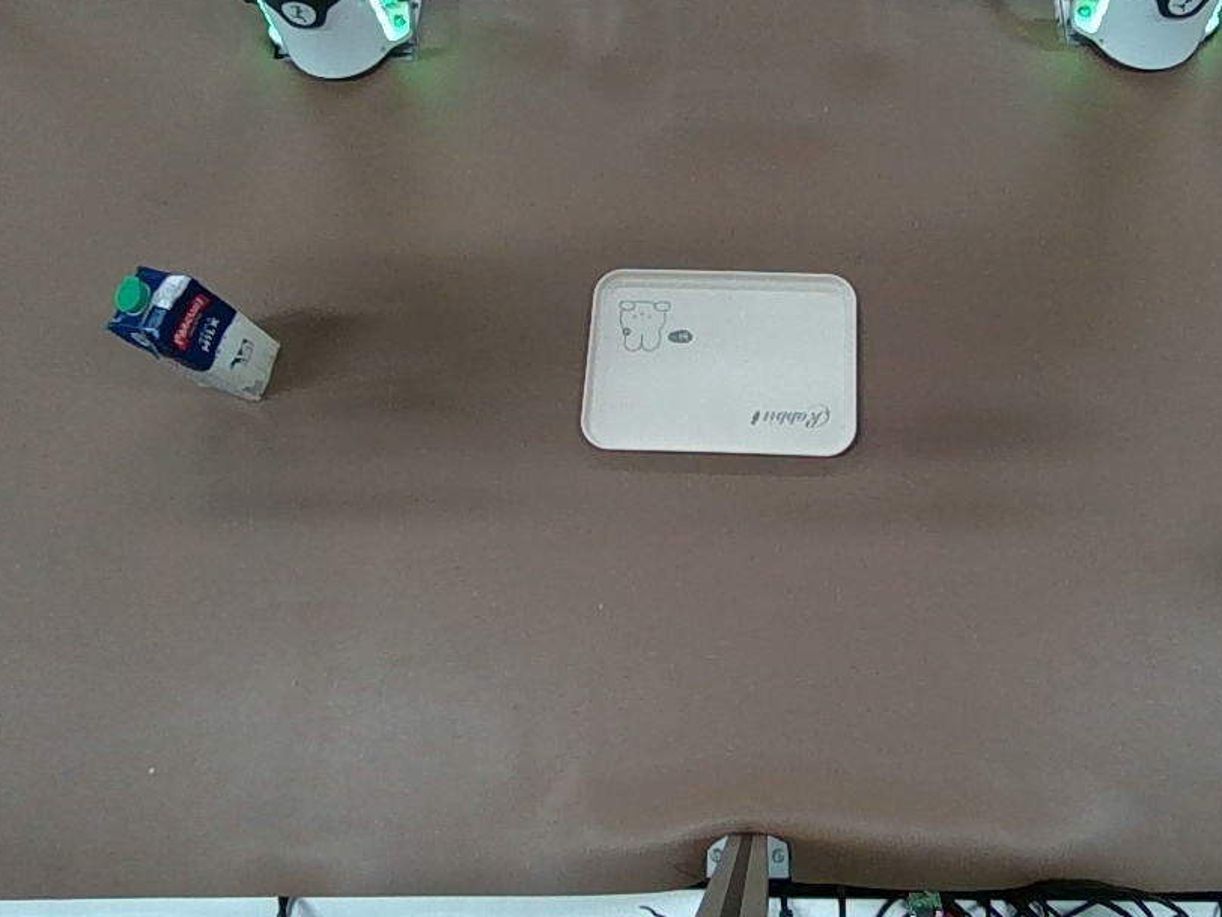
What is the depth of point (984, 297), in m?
1.156
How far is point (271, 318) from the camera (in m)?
1.166
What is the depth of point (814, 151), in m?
1.228
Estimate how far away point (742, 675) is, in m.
1.015
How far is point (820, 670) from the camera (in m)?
1.015
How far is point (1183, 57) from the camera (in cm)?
126.2
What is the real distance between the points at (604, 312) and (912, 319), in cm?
35.9
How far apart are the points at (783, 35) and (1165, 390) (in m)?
0.645
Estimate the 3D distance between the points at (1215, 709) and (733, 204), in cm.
75.9
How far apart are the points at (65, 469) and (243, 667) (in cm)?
32.1
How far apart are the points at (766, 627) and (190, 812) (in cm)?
59.8
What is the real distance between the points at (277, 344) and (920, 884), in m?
0.902
